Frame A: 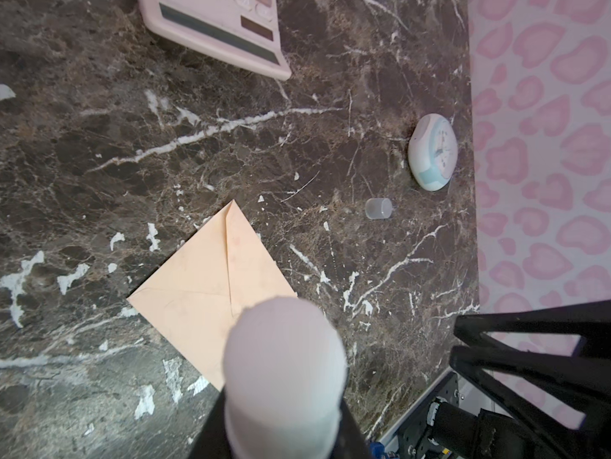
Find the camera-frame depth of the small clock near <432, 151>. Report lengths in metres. 0.435
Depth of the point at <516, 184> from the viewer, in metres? 0.659
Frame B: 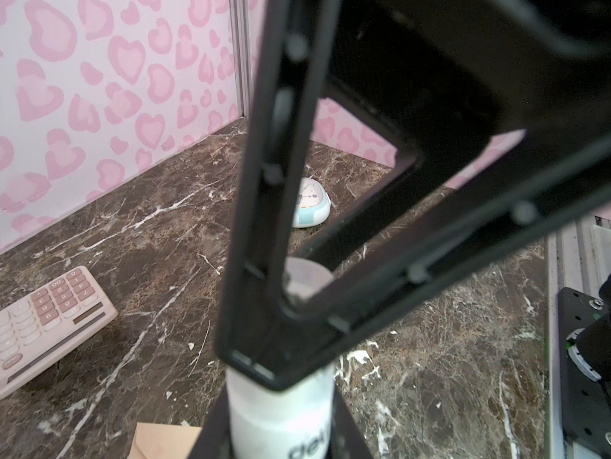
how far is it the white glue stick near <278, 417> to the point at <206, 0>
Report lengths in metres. 0.761
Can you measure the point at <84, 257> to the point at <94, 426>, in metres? 0.236
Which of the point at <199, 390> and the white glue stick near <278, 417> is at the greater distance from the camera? point at <199, 390>
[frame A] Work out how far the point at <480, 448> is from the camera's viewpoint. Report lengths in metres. 0.421
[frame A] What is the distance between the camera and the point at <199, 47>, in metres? 0.187
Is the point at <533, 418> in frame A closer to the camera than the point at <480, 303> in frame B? Yes.
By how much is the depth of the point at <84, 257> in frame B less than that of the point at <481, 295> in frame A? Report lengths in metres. 0.335
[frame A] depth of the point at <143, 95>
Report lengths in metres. 0.202
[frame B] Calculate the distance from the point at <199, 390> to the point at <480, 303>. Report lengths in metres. 0.376
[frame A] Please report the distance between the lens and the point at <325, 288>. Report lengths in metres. 0.339
